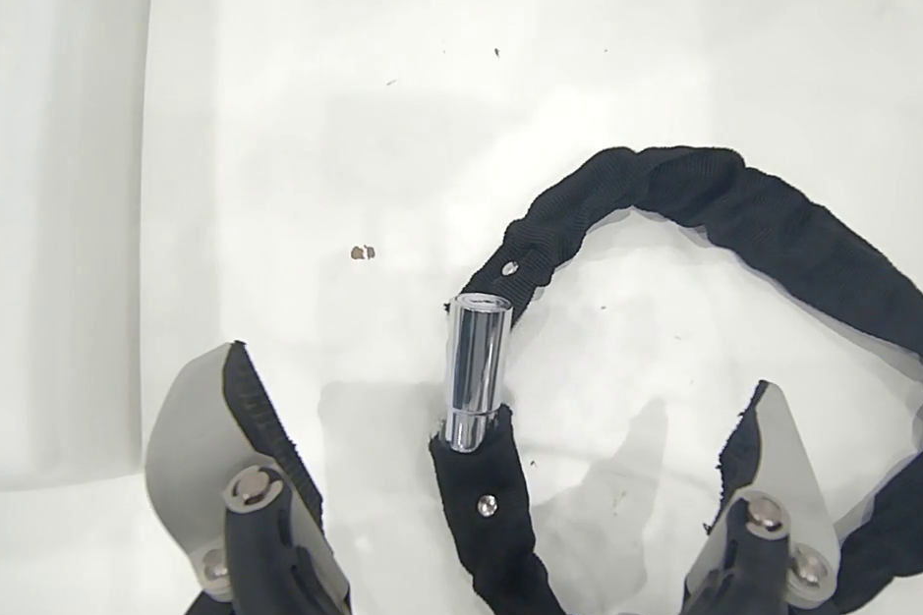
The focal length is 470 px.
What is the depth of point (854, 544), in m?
0.160
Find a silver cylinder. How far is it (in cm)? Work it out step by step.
Location: (481, 321)
Edge pixels: (472, 450), (481, 294)
Size in the image = √((481 − 472)² + (450 − 294)²) = 156 px
Actual size ≈ 4.9 cm
Depth = focal length × actual size / size in the image = 470 × 4.9 / 156 = 14.8 cm
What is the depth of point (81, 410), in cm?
14.8
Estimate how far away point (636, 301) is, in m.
0.184
